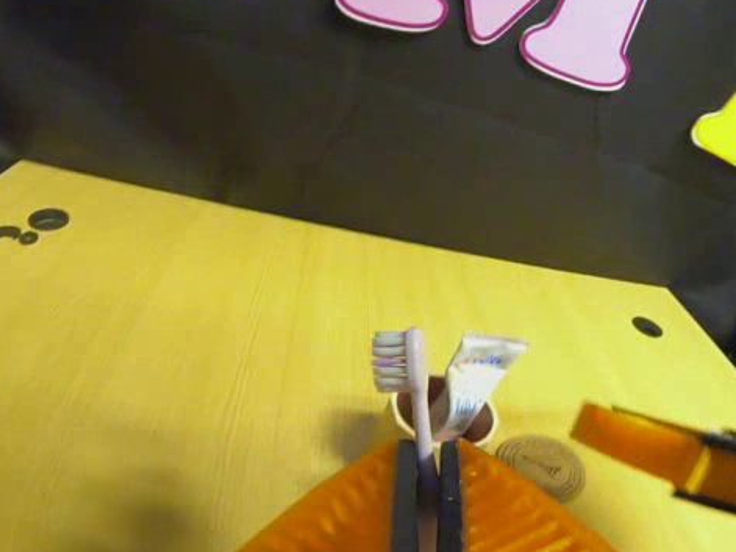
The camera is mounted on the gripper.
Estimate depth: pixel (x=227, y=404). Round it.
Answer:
39 centimeters.
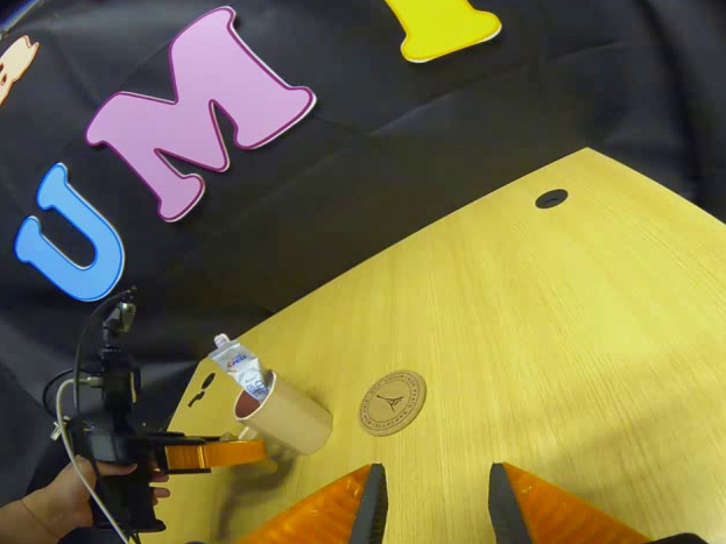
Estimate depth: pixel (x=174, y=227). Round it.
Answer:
69 centimeters.
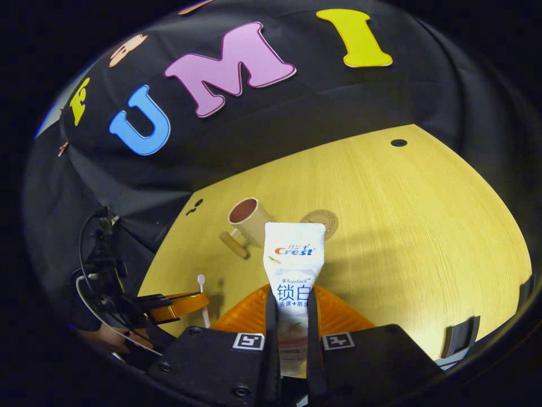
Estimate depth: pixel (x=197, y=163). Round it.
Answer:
76 centimeters.
